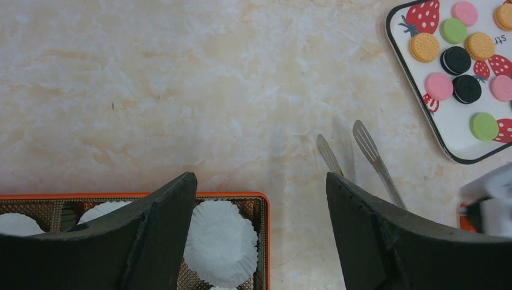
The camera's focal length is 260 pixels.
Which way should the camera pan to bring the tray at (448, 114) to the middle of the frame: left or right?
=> right
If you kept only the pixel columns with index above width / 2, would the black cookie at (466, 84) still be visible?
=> yes
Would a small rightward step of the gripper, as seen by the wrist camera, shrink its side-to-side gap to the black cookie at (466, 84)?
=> yes
